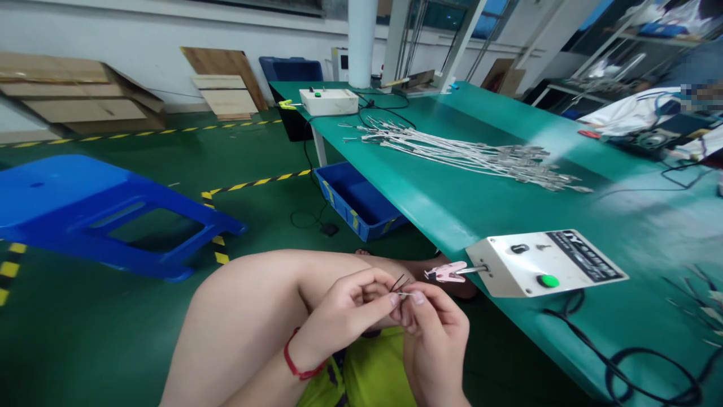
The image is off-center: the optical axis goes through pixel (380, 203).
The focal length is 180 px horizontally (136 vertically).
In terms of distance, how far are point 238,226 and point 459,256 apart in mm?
1160

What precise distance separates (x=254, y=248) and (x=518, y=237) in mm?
1114

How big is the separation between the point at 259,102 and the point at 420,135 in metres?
2.095

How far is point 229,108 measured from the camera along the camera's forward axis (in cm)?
163.8

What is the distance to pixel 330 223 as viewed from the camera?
1056mm

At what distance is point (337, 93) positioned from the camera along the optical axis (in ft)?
1.772

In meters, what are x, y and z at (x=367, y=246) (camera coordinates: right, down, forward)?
(-0.072, 0.321, 1.004)

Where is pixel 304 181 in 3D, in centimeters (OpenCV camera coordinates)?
(-53.3, -20.8, 125.2)

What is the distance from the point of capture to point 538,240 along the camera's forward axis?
249 millimetres

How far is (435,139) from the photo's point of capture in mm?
509

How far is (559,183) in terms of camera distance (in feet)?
1.459

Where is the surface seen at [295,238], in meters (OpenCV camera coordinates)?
(-0.461, 0.256, 0.969)

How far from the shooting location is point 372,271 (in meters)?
0.223

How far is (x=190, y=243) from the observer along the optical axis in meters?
0.778

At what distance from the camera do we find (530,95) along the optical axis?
5.645 feet
